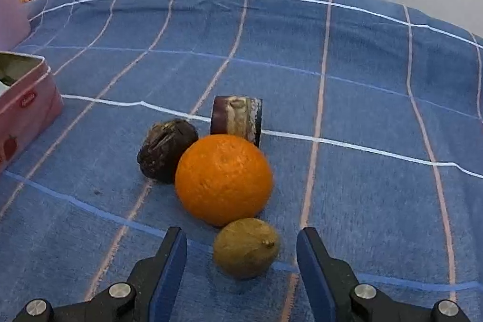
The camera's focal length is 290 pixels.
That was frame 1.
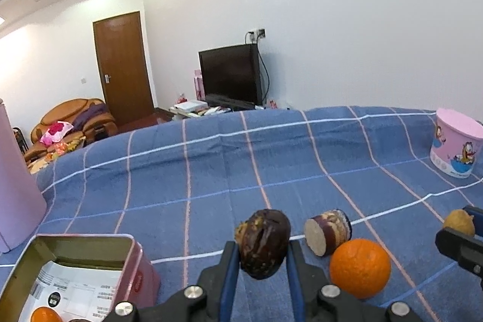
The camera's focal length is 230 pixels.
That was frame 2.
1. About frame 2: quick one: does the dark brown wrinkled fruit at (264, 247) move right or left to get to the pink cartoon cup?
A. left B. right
B
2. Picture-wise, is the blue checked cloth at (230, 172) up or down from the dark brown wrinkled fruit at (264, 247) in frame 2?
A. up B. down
A
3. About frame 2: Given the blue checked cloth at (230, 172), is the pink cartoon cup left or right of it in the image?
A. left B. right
B
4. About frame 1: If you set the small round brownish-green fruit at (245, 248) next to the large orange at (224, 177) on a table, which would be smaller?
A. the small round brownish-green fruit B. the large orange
A
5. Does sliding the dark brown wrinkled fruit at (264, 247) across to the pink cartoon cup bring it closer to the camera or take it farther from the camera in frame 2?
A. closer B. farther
B
